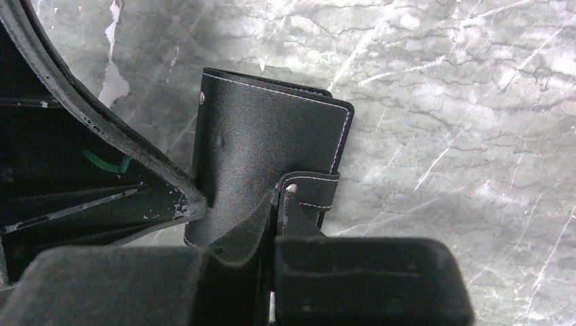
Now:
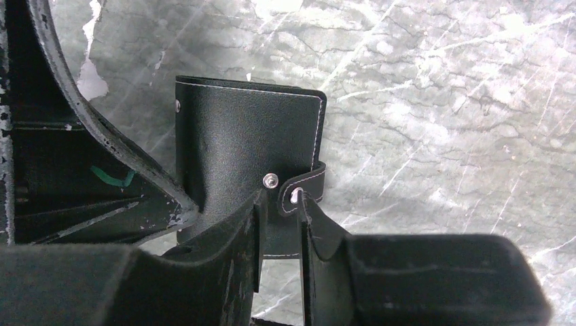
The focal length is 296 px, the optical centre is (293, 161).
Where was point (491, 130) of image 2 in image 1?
[552, 109]
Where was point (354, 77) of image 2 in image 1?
[376, 57]
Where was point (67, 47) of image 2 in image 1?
[92, 51]
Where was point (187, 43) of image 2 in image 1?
[200, 36]
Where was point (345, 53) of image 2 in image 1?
[364, 32]
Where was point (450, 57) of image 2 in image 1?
[491, 25]
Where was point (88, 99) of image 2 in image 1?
[111, 98]
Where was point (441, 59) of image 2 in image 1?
[479, 28]
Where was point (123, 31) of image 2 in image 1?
[140, 31]
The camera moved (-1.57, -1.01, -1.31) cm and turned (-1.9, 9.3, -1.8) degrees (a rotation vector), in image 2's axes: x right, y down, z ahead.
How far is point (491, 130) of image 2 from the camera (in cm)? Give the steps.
Match in image 1: (552, 109)
Lens distortion: small
Without the rotation = (552, 109) rotated by (1.9, -9.3, 1.8) degrees = (480, 112)
Disparity in y = 112 - 130 = -18 px
Pixels from centre = 112 - 161 = -49 px
Depth = (focal length * move down - pixels from centre * move ahead) / disparity = (296 * (-1.01) - (-49) * (-1.31)) / (-18) = (-298.96 - 64.19) / (-18) = -363.15 / (-18) = 20.2 cm
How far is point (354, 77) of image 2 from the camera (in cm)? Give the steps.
Match in image 1: (376, 57)
Lens distortion: small
Without the rotation = (376, 57) rotated by (1.9, -9.3, 1.8) degrees = (330, 51)
Disparity in y = 51 - 77 = -26 px
Pixels from centre = 51 - 161 = -110 px
Depth = (focal length * move down - pixels from centre * move ahead) / disparity = (296 * (-1.01) - (-110) * (-1.31)) / (-26) = (-298.96 - 144.1) / (-26) = -443.06 / (-26) = 17.0 cm
